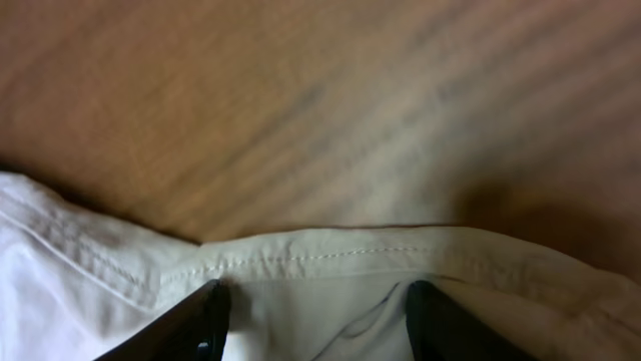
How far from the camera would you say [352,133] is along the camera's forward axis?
0.10 metres

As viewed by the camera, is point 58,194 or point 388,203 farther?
point 58,194

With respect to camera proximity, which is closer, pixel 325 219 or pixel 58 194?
pixel 325 219

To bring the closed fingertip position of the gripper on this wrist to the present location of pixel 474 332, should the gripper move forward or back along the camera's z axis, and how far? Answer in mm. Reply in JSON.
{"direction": "back", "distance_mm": 33}

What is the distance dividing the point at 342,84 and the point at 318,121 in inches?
0.54

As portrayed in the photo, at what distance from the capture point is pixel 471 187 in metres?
0.09

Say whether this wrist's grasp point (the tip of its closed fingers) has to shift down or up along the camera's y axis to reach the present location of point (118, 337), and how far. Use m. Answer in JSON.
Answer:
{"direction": "down", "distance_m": 0.026}

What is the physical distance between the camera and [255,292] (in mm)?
107

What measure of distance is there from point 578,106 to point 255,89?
94mm

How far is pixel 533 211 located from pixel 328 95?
0.07m

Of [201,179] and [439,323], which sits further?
[201,179]

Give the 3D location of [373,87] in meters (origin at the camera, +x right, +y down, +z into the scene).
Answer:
(0.017, -0.028, 0.099)

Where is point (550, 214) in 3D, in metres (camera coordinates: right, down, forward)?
(0.061, 0.009, 0.084)

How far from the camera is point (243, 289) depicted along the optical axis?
0.11 meters

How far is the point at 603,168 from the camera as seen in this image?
0.262ft

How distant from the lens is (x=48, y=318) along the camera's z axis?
137 mm

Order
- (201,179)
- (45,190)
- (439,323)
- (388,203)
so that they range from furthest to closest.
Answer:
1. (45,190)
2. (201,179)
3. (388,203)
4. (439,323)

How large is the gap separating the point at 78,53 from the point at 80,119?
2.9 cm

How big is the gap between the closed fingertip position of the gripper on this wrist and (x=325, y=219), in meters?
0.02

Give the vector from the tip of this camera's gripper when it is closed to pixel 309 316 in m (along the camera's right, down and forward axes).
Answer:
(-0.002, 0.009, 0.009)

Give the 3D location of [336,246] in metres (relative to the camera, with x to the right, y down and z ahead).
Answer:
(0.006, 0.021, 0.102)

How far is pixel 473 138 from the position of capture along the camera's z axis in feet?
0.29

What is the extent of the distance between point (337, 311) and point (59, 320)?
0.12 meters

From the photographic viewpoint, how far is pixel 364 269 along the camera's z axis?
0.10m

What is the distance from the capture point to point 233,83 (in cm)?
11.5

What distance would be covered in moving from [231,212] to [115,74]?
0.262 feet

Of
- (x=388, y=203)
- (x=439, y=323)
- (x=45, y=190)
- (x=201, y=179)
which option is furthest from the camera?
(x=45, y=190)
